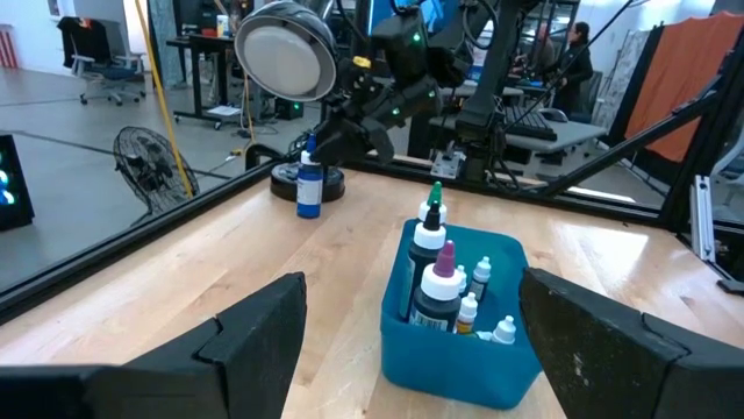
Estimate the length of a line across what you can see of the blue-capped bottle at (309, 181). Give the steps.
Actual size ≈ 12.2 cm
Edges: (309, 134), (309, 218)
Apparent size = 218 - 134 = 84 px
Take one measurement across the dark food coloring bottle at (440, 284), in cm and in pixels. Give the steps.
Actual size ≈ 2.8 cm
Edges: (422, 280), (458, 288)
Apparent size = √((458 - 422)² + (288 - 280)²) = 37 px
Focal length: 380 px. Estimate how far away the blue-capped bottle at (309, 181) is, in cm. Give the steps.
Depth = focal length × actual size / apparent size = 380 × 12.2 / 84 = 55.2 cm
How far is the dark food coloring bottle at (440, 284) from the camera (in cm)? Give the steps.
Depth = focal length × actual size / apparent size = 380 × 2.8 / 37 = 28.8 cm
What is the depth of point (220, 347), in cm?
6.3
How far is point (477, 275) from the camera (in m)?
0.384
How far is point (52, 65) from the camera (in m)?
4.276
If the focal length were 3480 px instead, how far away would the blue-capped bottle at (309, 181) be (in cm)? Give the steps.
Depth = focal length × actual size / apparent size = 3480 × 12.2 / 84 = 505.4 cm
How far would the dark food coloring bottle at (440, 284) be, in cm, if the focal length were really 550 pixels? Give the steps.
Depth = focal length × actual size / apparent size = 550 × 2.8 / 37 = 41.6 cm
